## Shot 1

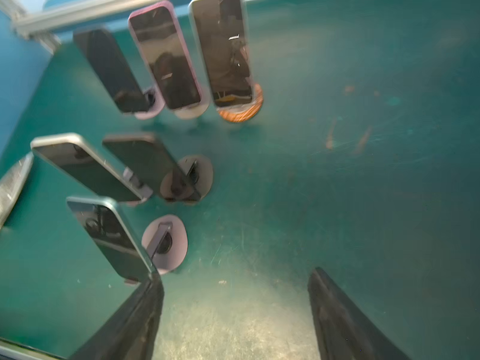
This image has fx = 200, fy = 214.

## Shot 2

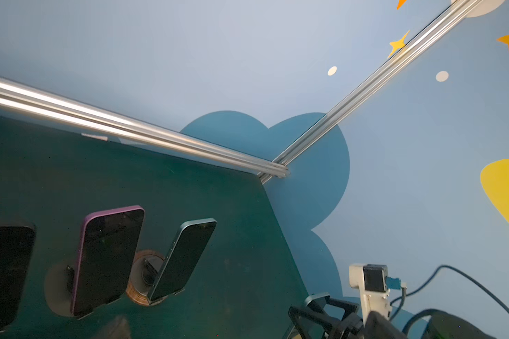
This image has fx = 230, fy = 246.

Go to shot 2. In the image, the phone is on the left.
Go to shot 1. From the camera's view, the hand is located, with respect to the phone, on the right.
